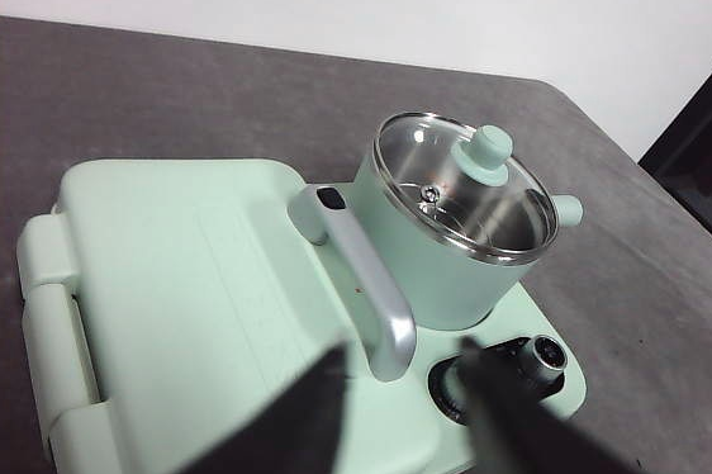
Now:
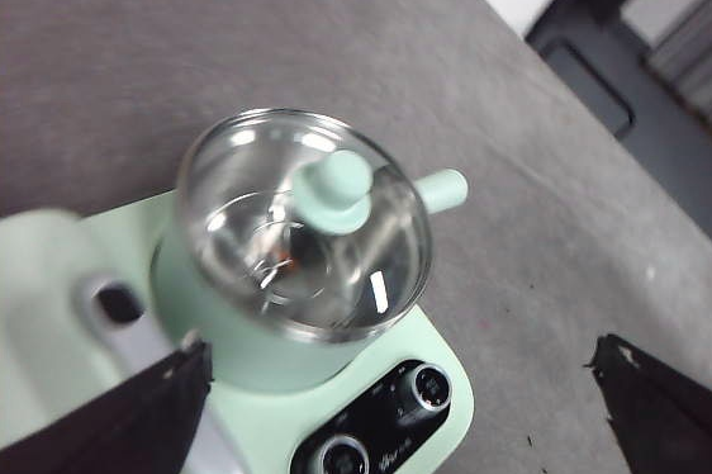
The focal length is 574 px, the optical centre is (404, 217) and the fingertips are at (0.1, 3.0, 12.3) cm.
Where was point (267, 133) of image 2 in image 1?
[430, 138]
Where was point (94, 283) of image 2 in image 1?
[314, 187]
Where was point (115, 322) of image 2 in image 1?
[328, 208]
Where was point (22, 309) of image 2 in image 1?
[259, 205]
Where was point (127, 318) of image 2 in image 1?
[336, 207]
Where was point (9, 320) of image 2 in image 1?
[252, 209]
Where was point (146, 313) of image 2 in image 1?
[348, 209]
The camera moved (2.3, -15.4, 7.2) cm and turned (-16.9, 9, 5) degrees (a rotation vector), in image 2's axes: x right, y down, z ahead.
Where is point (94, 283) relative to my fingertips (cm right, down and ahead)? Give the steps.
Match in image 1: (314, 187)
Lens distortion: small
Corrected for the turn = (314, 187) rotated by (16.9, -9, -5) degrees = (199, 18)
Parallax in y = 18 - 283 = -265 px
Pixels from centre = 18 - 217 = -199 px
Depth = (focal length * move down - pixels from centre * move ahead) / parallax = (574 * (-15.4) - (-199) * 7.2) / (-265) = (-8839.6 - (-1432.8)) / (-265) = -7406.8 / (-265) = 28.0 cm
Right of the camera = (x - centre x) * depth / focal length = (94 - 404) * 28.0 / 574 = -15.1 cm
Down from the camera = (y - centre y) * depth / focal length = (283 - 217) * 28.0 / 574 = 3.2 cm
From the fingertips = (right, down, depth) - fingertips = (-15.1, 3.2, 28.0) - (0.1, 3.0, 12.3) = (-15.2, 0.2, 15.7) cm
Between the fingers? no
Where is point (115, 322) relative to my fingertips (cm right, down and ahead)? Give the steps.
Match in image 1: (328, 208)
Lens distortion: small
Corrected for the turn = (328, 208) rotated by (16.9, -9, -5) degrees = (218, 41)
Parallax in y = 41 - 322 = -281 px
Pixels from centre = 41 - 217 = -176 px
Depth = (focal length * move down - pixels from centre * move ahead) / parallax = (574 * (-15.4) - (-176) * 7.2) / (-281) = (-8839.6 - (-1267.2)) / (-281) = -7572.4 / (-281) = 26.9 cm
Right of the camera = (x - centre x) * depth / focal length = (115 - 404) * 26.9 / 574 = -13.5 cm
Down from the camera = (y - centre y) * depth / focal length = (322 - 217) * 26.9 / 574 = 4.9 cm
From the fingertips = (right, down, depth) - fingertips = (-13.5, 4.9, 26.9) - (0.1, 3.0, 12.3) = (-13.6, 1.9, 14.6) cm
Between the fingers? no
